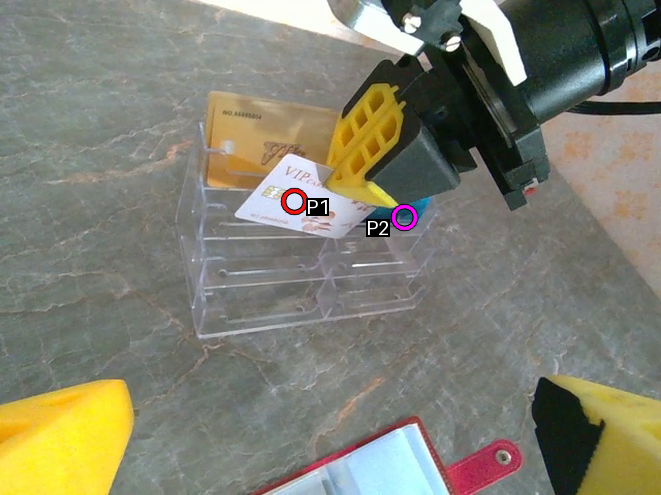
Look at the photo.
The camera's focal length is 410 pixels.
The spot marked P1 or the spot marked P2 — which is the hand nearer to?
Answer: the spot marked P1
